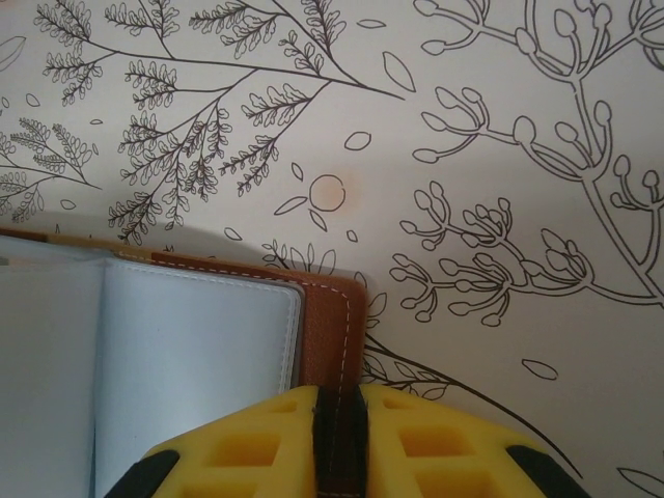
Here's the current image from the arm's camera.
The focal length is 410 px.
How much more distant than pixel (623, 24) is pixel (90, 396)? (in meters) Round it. 0.03 meters.
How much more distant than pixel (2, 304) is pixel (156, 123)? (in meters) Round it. 0.03 meters.
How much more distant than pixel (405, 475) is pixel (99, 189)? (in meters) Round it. 0.06 meters.
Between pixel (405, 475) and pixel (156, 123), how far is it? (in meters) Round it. 0.11 meters.
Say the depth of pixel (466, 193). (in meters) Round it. 0.09 meters.
